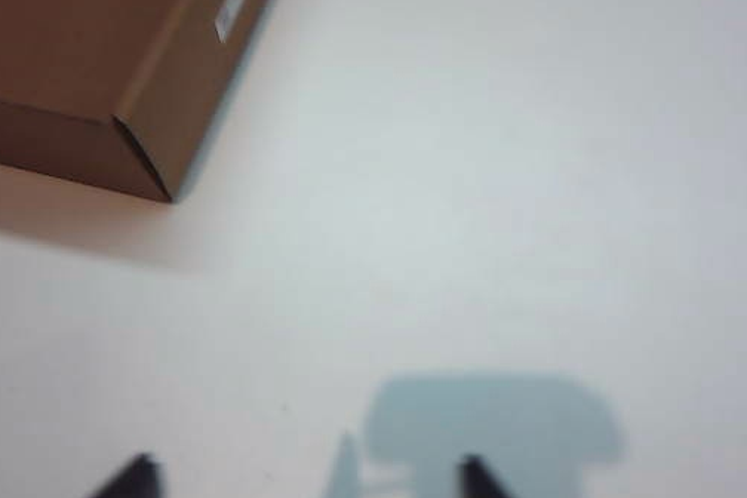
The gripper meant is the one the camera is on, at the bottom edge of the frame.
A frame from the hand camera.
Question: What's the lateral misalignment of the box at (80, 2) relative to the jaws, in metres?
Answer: My estimate is 0.143 m left.

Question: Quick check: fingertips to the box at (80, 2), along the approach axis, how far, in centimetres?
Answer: Still 27.5 cm.

